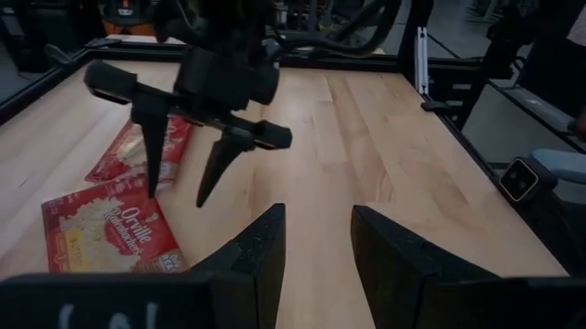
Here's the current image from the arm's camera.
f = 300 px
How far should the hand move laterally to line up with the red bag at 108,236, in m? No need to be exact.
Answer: That's 0.20 meters left.
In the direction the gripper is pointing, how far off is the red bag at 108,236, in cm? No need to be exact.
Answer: 16 centimeters ahead.
